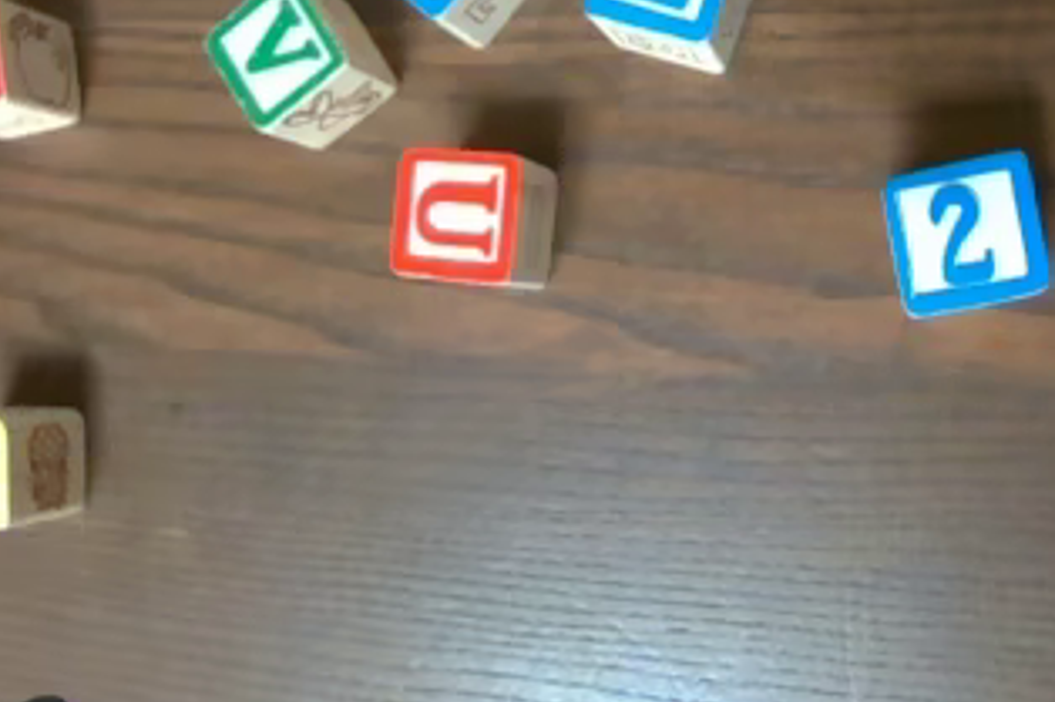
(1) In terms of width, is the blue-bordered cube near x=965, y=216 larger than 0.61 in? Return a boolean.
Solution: true
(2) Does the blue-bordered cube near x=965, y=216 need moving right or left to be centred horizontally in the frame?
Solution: left
